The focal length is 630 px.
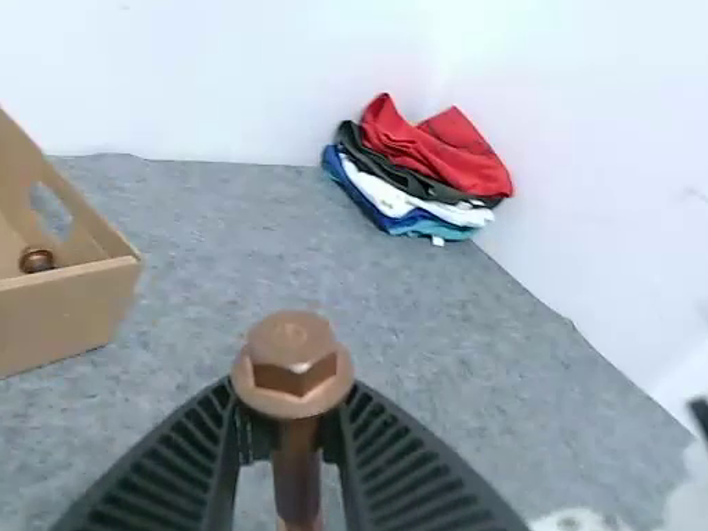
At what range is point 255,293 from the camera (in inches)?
15.01

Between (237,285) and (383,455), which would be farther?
(237,285)

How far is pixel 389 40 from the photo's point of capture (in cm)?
61.1

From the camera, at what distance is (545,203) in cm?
62.5

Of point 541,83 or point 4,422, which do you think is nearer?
point 4,422

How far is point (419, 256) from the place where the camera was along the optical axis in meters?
0.54

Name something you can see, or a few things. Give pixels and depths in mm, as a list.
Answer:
- copper bolt (291, 365): 104 mm

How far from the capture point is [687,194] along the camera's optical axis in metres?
0.55

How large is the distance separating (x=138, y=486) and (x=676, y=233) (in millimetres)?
565

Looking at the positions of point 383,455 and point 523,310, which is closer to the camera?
point 383,455

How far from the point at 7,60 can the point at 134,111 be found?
10.4 centimetres

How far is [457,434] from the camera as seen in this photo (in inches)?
16.34

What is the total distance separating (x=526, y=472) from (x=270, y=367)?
0.37 meters

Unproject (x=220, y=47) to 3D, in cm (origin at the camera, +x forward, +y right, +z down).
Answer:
(51.2, -10.9, -17.9)

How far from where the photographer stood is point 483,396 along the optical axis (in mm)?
460

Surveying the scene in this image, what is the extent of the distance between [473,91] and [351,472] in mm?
619

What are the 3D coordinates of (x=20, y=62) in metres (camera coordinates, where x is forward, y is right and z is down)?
(0.425, -0.231, -0.140)

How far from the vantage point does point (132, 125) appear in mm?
510
